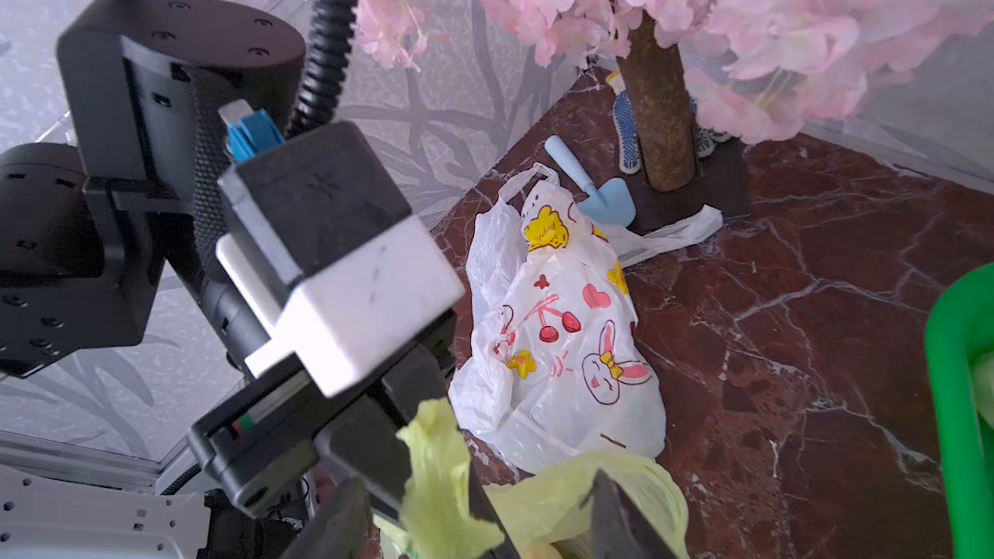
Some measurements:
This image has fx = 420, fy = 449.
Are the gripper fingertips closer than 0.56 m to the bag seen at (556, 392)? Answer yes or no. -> yes
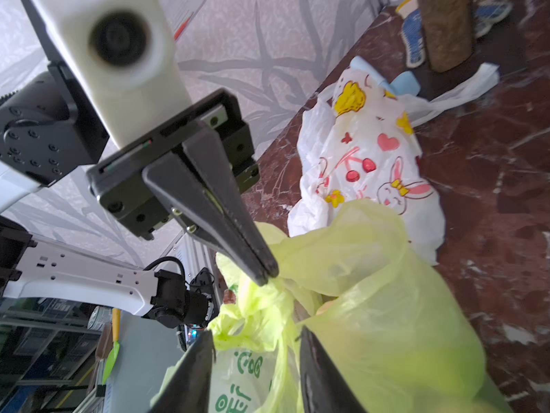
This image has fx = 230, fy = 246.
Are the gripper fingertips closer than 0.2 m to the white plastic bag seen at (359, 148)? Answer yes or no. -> no
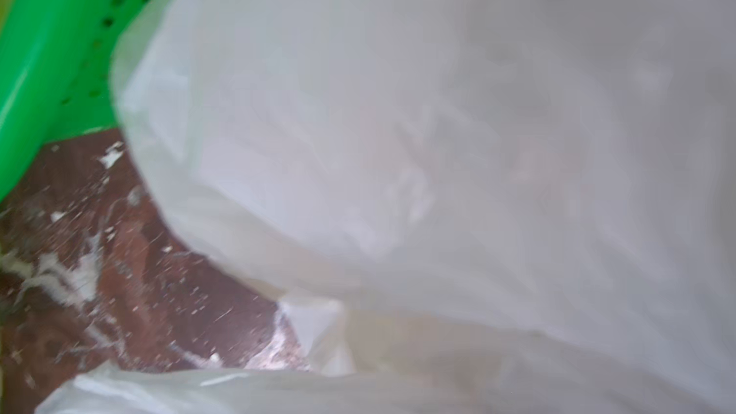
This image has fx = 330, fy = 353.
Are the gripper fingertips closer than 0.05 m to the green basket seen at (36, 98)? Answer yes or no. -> no
